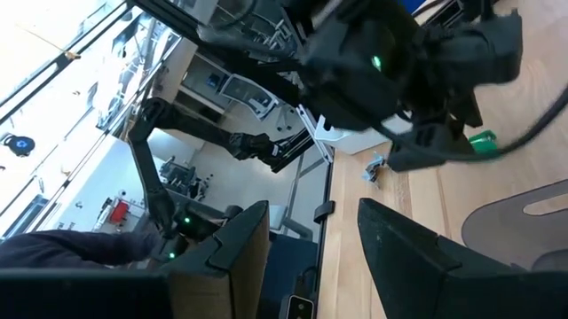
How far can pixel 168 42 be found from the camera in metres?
4.744

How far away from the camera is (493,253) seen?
23.9 centimetres

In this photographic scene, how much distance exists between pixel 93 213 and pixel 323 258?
462.6 centimetres

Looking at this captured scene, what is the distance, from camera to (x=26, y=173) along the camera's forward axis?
3656mm

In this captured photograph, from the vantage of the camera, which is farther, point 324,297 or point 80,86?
point 80,86

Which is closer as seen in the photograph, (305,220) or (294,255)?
(294,255)

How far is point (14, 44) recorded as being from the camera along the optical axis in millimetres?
2921

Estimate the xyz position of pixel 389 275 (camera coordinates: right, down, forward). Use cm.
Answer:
(3.0, 3.2, 8.1)

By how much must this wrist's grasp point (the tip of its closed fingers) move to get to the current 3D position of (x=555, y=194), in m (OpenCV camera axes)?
(0.172, 0.004, 0.083)

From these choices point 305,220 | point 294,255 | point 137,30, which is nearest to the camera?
point 294,255

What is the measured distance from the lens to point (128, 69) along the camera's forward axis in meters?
4.510

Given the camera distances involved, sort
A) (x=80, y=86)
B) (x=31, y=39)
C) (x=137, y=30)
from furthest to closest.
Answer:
(x=137, y=30), (x=80, y=86), (x=31, y=39)

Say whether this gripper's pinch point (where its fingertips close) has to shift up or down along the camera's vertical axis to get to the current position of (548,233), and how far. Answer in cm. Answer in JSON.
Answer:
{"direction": "down", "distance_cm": 3.8}

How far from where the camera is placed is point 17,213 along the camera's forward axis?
3.609 m

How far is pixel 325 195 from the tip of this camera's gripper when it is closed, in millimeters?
497

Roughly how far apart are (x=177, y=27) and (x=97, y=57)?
4.490 m

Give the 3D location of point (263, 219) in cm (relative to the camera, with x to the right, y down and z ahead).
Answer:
(-0.7, 1.7, 8.7)

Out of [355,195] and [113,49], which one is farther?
[113,49]

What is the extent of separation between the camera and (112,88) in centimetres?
443.8

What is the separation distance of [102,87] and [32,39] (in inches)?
52.98

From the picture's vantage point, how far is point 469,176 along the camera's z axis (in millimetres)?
337

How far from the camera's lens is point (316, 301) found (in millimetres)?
459

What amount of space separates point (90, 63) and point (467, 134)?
4.903m

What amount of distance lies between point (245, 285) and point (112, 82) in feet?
17.263

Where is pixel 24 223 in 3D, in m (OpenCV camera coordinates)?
(-3.348, 0.798, 3.644)

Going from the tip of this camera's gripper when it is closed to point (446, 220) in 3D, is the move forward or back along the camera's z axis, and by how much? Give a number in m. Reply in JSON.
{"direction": "forward", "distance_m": 0.225}

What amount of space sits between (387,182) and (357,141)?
0.348 feet
